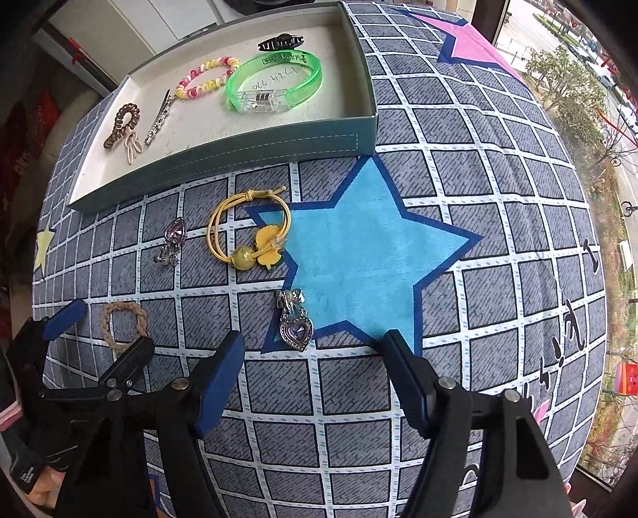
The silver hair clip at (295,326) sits thirteen centimetres from the camera.
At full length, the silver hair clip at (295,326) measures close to three centimetres.
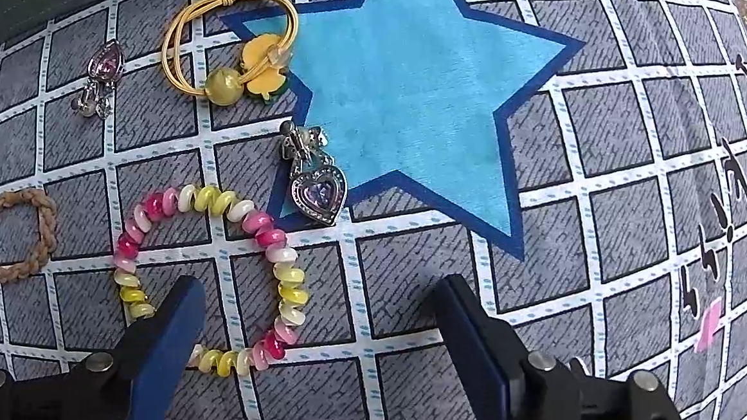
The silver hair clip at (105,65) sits fourteen centimetres from the camera.
